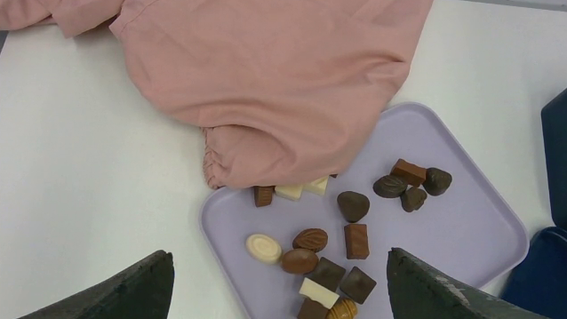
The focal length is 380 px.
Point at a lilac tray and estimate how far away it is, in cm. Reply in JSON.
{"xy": [465, 234], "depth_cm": 41.6}
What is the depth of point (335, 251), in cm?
39.3
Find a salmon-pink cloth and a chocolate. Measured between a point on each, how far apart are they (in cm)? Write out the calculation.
Salmon-pink cloth: at (274, 68), depth: about 41.4 cm
Chocolate: at (355, 229), depth: about 39.0 cm
Offset across the image: about 19.1 cm
Depth offset = 41.4 - 39.0 = 2.4 cm
Total distance = sqrt(offset across the image^2 + depth offset^2) = sqrt(19.1^2 + 2.4^2) = 19.3 cm
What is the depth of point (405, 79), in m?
0.45
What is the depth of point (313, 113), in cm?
37.5
